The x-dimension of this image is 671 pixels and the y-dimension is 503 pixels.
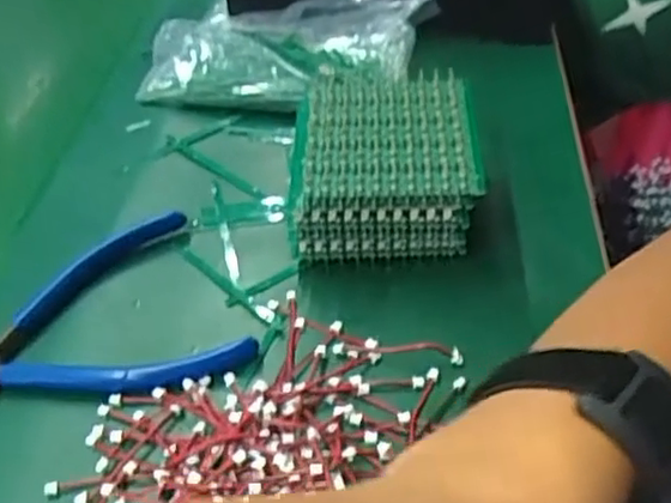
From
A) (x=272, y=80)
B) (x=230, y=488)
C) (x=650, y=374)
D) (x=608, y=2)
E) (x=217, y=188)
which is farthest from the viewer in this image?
(x=608, y=2)

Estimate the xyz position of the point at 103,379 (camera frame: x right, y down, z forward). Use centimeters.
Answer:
(-9.8, 5.4, 33.0)

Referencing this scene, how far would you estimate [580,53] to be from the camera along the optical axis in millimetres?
976

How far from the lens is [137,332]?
0.365 meters

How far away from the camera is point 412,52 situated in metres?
0.514

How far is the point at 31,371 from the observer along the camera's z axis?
0.333 m

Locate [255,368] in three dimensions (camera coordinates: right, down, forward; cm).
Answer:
(-3.5, 5.1, 34.2)

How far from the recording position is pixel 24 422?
12.88 inches

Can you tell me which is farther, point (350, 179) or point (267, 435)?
point (350, 179)

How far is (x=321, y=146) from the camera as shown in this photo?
0.369 meters

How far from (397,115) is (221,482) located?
193 mm

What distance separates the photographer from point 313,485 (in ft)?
0.941

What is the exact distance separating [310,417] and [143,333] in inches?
3.89

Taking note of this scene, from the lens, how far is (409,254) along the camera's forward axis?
37.2cm

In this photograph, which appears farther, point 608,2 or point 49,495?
point 608,2

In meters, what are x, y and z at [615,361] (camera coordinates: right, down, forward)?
(0.081, 0.032, 0.227)

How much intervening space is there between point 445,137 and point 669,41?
752mm

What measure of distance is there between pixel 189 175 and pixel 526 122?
0.224 metres

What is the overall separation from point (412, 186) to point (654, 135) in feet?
3.027

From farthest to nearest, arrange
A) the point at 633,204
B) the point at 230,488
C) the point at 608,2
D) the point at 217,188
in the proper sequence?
1. the point at 608,2
2. the point at 633,204
3. the point at 217,188
4. the point at 230,488

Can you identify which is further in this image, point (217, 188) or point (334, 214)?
point (217, 188)

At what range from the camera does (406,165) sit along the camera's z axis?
35.5cm
